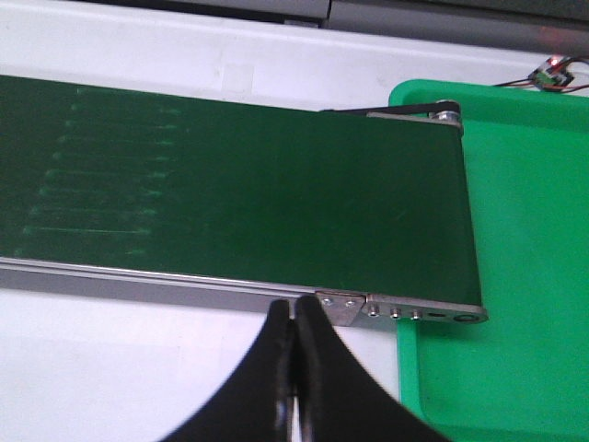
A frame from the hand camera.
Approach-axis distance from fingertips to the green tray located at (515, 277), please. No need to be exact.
24 cm

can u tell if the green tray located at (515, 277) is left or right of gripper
right

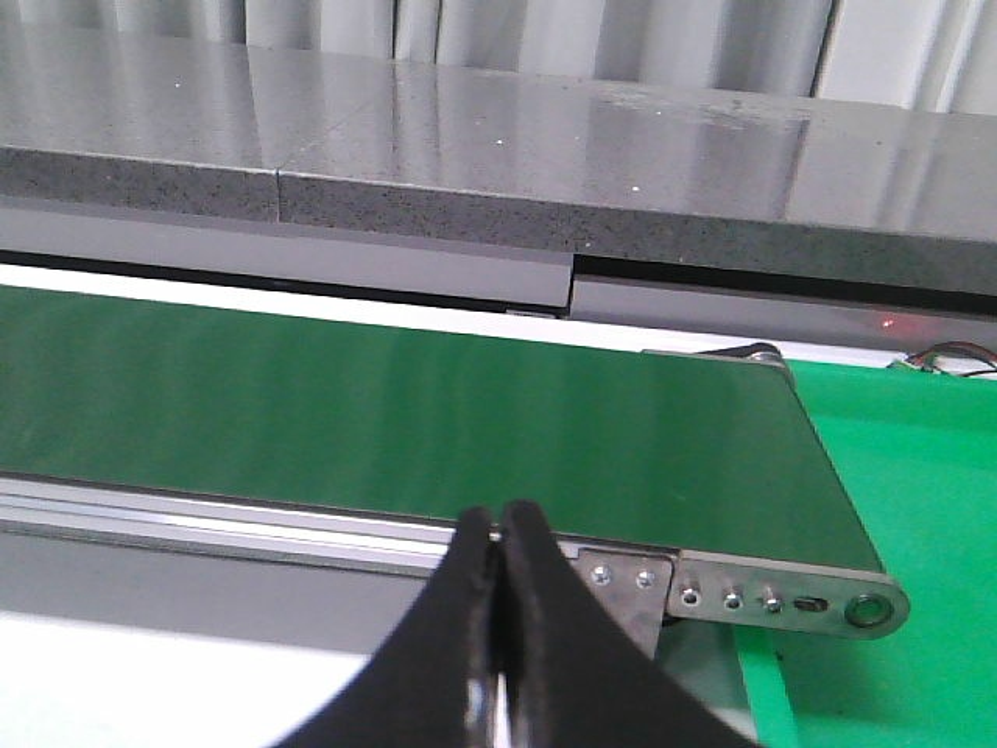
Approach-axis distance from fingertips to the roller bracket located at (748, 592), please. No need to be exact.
13 cm

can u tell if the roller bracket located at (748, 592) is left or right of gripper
right

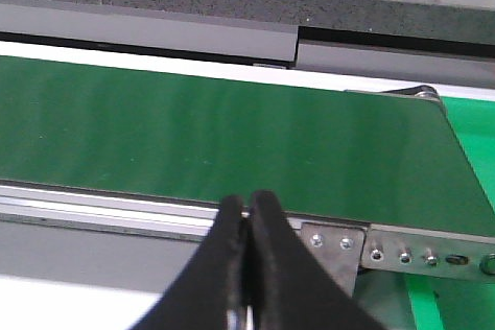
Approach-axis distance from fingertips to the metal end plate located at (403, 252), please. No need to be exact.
13 cm

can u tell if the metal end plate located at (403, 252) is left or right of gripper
right

